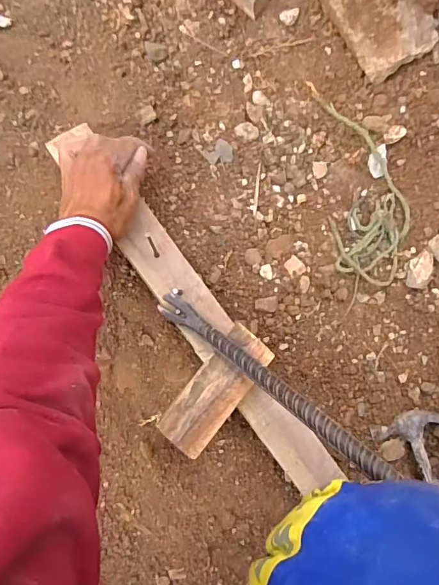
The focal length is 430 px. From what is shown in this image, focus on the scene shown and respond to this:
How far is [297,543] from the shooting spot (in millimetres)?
236

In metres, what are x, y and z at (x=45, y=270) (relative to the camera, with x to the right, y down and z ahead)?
(-0.146, -0.016, 0.383)

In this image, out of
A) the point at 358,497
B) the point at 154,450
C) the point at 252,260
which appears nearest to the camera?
the point at 358,497

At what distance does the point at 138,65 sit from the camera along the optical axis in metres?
0.623

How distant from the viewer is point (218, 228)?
578 millimetres

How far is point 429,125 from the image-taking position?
0.598 metres

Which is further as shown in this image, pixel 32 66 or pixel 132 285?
pixel 32 66

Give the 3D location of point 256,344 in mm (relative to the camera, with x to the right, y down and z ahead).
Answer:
(41, 58, 475)

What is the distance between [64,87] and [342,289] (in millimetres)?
442

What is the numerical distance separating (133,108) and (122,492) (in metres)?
0.482

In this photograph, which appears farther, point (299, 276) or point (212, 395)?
point (299, 276)

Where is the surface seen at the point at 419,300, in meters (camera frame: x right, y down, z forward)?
(0.268, 0.012, 0.569)

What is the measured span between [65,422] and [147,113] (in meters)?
0.449

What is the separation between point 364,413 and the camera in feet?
1.783

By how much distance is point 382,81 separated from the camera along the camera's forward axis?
611 mm

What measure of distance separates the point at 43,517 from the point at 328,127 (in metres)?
0.582

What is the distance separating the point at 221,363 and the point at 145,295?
0.479ft

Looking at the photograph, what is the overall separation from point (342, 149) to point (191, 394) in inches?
15.52

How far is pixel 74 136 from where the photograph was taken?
52.9 cm

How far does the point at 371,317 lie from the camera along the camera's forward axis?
0.562 m

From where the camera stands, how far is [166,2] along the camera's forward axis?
0.667 metres

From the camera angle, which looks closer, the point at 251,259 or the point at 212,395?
the point at 212,395

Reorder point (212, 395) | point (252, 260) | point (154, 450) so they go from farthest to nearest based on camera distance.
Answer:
point (252, 260) → point (154, 450) → point (212, 395)
